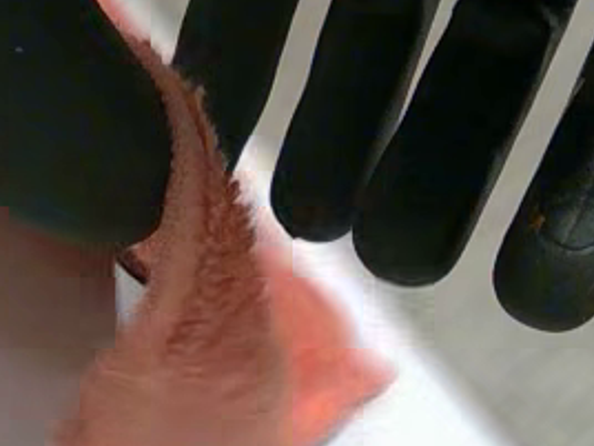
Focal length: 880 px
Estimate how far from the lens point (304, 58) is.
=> I'd say 61.5 cm.
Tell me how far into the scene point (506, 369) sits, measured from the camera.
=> I'd say 57.2 cm.
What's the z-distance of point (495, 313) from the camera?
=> I'd estimate 57.3 cm.
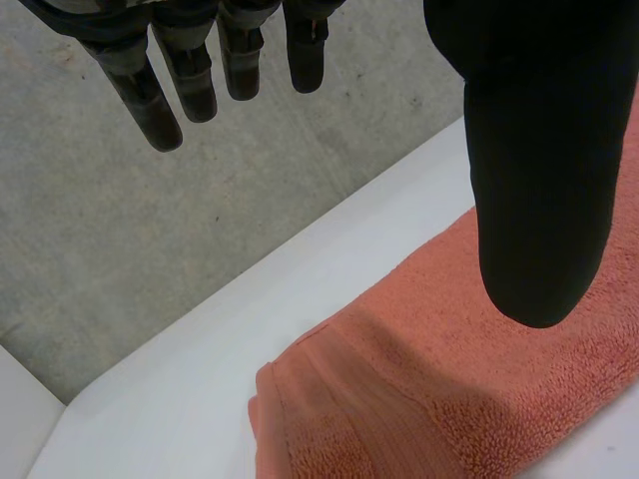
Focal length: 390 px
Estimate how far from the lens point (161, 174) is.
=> I'd say 61.0 cm.
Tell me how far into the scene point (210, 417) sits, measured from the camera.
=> I'd say 32.3 cm.
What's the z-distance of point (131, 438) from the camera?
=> I'd estimate 37.3 cm.
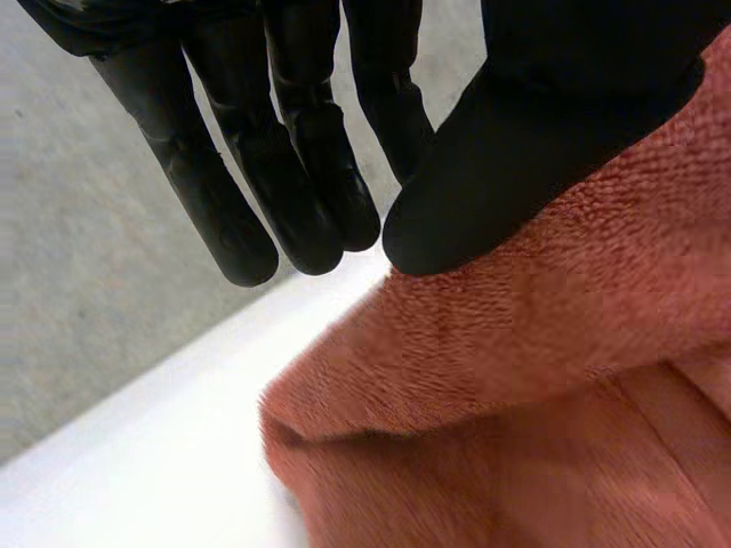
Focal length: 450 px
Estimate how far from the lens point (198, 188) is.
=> I'd say 11.8 cm.
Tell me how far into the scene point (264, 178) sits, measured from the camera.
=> I'd say 12.9 cm.
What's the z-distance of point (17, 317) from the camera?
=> I'd estimate 49.6 cm.
